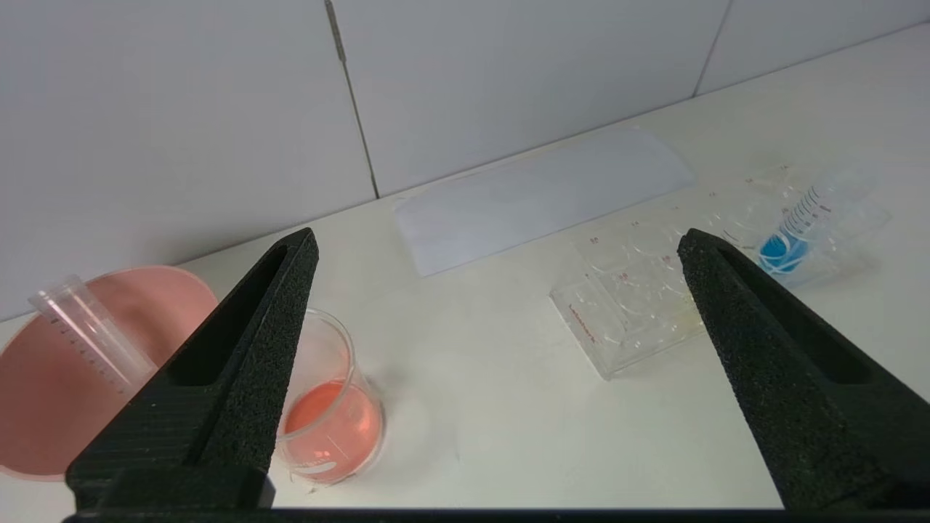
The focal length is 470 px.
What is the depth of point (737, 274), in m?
0.100
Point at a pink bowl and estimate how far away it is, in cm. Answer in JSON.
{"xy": [59, 404], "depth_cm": 33.0}
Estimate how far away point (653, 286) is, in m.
0.375
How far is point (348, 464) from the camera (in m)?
0.314
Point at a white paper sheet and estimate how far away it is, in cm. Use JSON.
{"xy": [521, 200], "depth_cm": 47.0}
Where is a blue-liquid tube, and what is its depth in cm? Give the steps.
Position in the image: (844, 186)
Edge pixels: (798, 201), (825, 228)
Span in pixels = sqrt((825 - 798)^2 + (228 - 201)^2) = 38 px
True span: about 2.6 cm
Depth = focal length * true span / span in pixels = 470 * 2.6 / 38 = 32.2 cm
